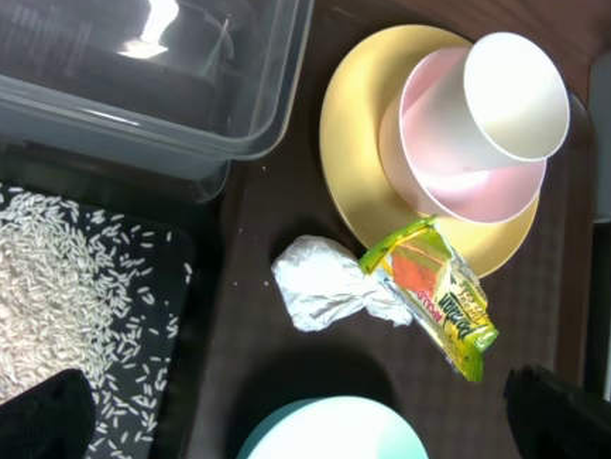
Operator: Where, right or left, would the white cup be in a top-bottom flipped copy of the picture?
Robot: right
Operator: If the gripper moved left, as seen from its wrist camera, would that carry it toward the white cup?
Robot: no
